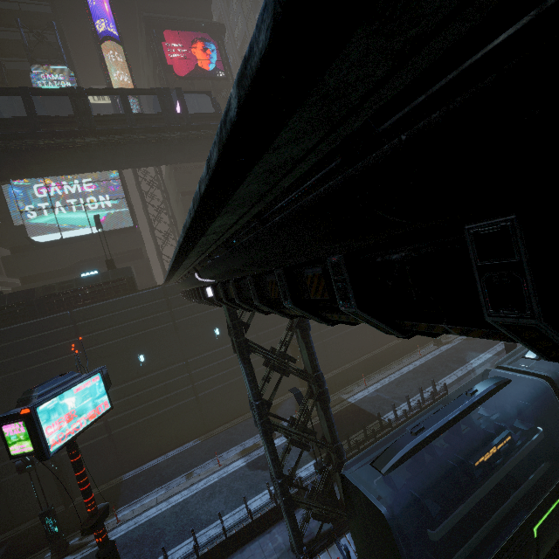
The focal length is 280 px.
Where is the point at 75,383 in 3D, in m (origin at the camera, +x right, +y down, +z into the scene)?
(-6.48, 3.29, 8.88)

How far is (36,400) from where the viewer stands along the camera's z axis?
25.9 feet

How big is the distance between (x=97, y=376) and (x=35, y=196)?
87.1ft

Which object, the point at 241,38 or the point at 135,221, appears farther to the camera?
the point at 241,38

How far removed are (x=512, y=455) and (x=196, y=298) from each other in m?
14.9

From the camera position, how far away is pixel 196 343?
22.0 metres

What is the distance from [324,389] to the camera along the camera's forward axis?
36.1 ft

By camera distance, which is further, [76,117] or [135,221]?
[135,221]

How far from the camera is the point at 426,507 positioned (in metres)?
7.49

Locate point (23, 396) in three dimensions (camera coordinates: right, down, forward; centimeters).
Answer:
(-740, 339, 807)

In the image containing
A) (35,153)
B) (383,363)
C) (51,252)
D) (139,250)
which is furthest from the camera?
(139,250)

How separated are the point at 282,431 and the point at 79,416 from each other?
22.1 feet

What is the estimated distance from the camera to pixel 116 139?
21.2m

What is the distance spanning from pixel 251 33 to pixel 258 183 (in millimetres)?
55691

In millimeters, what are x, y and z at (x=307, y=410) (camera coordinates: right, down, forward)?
(1212, 5577, 11938)

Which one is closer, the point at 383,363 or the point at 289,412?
the point at 289,412

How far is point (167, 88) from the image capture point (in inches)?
890

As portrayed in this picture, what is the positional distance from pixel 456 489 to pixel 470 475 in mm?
640

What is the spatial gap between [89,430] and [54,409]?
45.9 ft

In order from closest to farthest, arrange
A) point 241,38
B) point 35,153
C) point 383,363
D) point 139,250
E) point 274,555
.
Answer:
point 274,555 < point 35,153 < point 383,363 < point 139,250 < point 241,38

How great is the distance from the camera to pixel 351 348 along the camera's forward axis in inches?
1096

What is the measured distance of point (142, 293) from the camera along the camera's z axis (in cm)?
2050

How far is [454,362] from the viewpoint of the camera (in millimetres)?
22094
